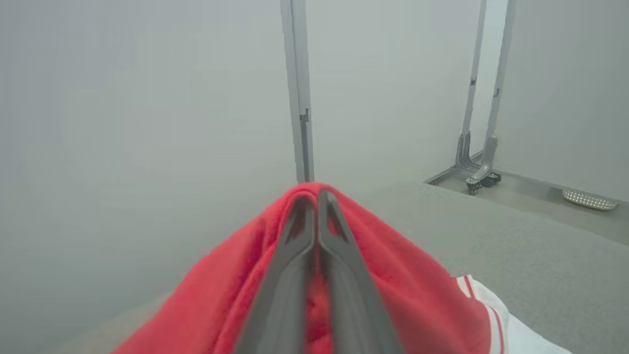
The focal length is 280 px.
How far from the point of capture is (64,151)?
1.428ft

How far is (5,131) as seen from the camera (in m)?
0.381

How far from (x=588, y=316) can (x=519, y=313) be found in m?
0.074

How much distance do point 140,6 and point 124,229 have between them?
395 mm

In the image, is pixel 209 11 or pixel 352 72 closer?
pixel 209 11

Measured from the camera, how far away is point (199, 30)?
507mm

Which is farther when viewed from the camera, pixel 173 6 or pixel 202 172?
pixel 202 172

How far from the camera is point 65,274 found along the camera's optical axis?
489 millimetres

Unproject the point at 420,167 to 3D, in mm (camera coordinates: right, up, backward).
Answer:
(434, 39, -1153)

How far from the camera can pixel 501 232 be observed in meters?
0.432

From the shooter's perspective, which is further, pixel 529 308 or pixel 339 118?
pixel 339 118

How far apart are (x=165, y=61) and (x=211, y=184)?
261 mm

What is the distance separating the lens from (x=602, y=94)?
815 millimetres

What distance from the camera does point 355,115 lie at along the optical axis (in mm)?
851

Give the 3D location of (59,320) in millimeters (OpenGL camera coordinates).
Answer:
(-457, -257, -501)

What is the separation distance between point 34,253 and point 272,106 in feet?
1.656

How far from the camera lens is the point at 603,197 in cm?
91.3

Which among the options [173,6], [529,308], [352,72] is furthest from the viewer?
[352,72]

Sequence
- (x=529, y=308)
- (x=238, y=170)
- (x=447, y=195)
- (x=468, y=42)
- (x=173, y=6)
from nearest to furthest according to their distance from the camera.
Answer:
1. (x=529, y=308)
2. (x=173, y=6)
3. (x=447, y=195)
4. (x=238, y=170)
5. (x=468, y=42)

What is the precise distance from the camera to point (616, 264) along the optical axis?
35.3cm

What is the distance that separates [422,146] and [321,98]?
558 mm

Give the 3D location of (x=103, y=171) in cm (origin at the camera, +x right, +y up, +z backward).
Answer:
(-36.2, 0.9, -48.0)

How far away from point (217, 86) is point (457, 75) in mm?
963
